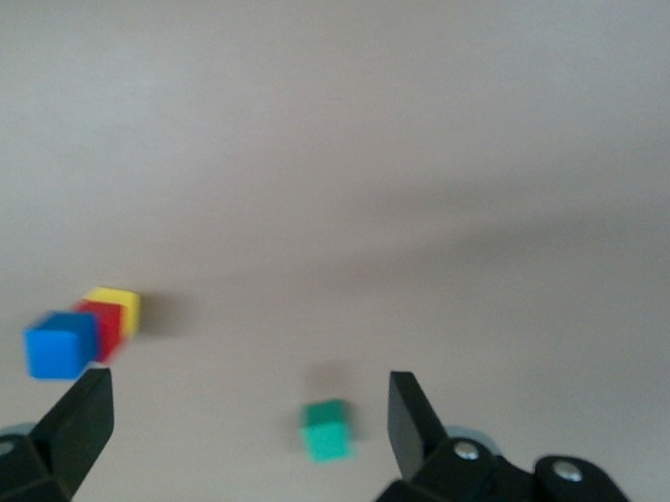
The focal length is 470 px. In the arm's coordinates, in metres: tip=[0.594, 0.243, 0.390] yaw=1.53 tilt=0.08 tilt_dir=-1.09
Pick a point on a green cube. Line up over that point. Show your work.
Green cube: pixel (325, 429)
Spot straight below the gripper: (297, 211)
Offset right in the image ~ 0.033 m
Offset up in the image ~ -0.253 m
Image right, in the arm's axes = (cos(yaw), sin(yaw)) = (cos(1.53), sin(1.53)) = (0.041, 0.999)
Image up, in the arm's axes = (-sin(yaw), cos(yaw)) = (-0.999, 0.041)
Move = offset right * image right + offset up * image up = 0.033 * (0.041, 0.999) + (-0.253) * (-0.999, 0.041) = (0.254, 0.023) m
Target = tip + move = (0.594, 0.243) + (0.254, 0.023) = (0.848, 0.266) m
Length of the move = sqrt(0.254**2 + 0.023**2) = 0.255 m
Lined up to begin with (within 0.02 m)? 0.255 >= 0.02, so no
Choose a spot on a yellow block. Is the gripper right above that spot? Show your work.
Yellow block: pixel (126, 298)
Spot straight below the gripper: (297, 211)
Offset right in the image ~ -0.203 m
Offset up in the image ~ -0.101 m
Image right, in the arm's axes = (cos(yaw), sin(yaw)) = (cos(1.53), sin(1.53)) = (0.041, 0.999)
Image up, in the arm's axes = (-sin(yaw), cos(yaw)) = (-0.999, 0.041)
Move = offset right * image right + offset up * image up = -0.203 * (0.041, 0.999) + (-0.101) * (-0.999, 0.041) = (0.093, -0.207) m
Target = tip + move = (0.594, 0.243) + (0.093, -0.207) = (0.687, 0.036) m
Length of the move = sqrt(0.093**2 + (-0.207)**2) = 0.227 m
Lined up (within 0.02 m)? 0.227 >= 0.02, so no
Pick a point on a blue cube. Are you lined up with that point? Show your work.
Blue cube: pixel (61, 343)
Spot straight below the gripper: (297, 211)
Offset right in the image ~ -0.214 m
Offset up in the image ~ -0.101 m
Image right, in the arm's axes = (cos(yaw), sin(yaw)) = (cos(1.53), sin(1.53)) = (0.041, 0.999)
Image up, in the arm's axes = (-sin(yaw), cos(yaw)) = (-0.999, 0.041)
Move = offset right * image right + offset up * image up = -0.214 * (0.041, 0.999) + (-0.101) * (-0.999, 0.041) = (0.092, -0.218) m
Target = tip + move = (0.594, 0.243) + (0.092, -0.218) = (0.686, 0.025) m
Length of the move = sqrt(0.092**2 + (-0.218)**2) = 0.237 m
Lined up (within 0.02 m)? 0.237 >= 0.02, so no
